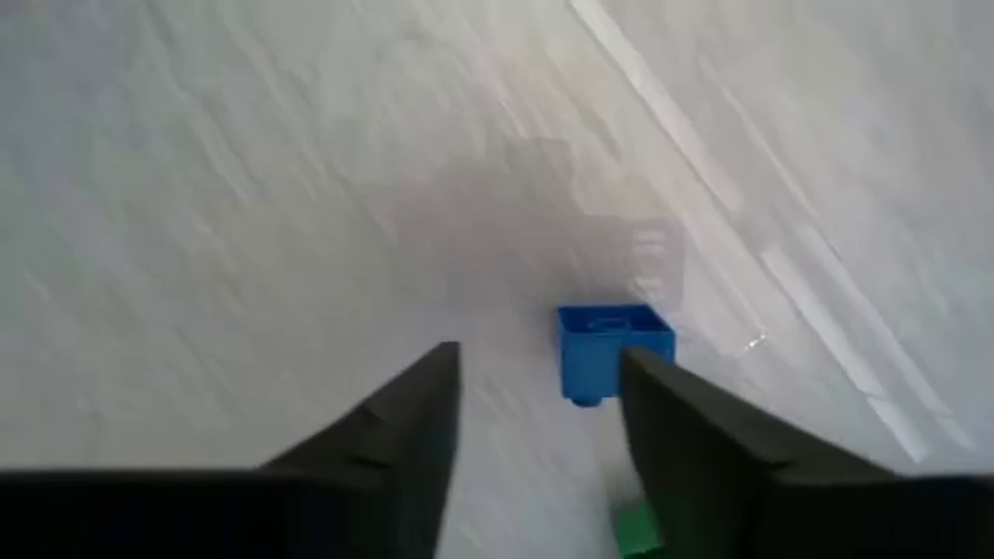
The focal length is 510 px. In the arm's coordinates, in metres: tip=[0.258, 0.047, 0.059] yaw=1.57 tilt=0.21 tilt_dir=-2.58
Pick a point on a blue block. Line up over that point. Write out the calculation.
Blue block: at (601, 328)
Spot straight below the gripper: (546, 297)
Error right in the picture ≈ 0.016 m
Error up in the picture ≈ -0.003 m
Picture right, in the arm's axes = (cos(yaw), sin(yaw)) = (cos(1.57), sin(1.57)) = (0.001, 1.000)
Picture up, in the arm's axes = (-sin(yaw), cos(yaw)) = (-1.000, 0.001)
Move = error right × picture right + error up × picture up = 0.016 × (0.001, 1.000) + (-0.003) × (-1.000, 0.001) = (0.003, 0.016) m
New position = tip + move = (0.258, 0.047) + (0.003, 0.016) = (0.261, 0.063) m
Length of the move = √(0.003² + 0.016²) = 0.016 m
Lined up already (within 0.02 m)? 0.016 < 0.02, so yes
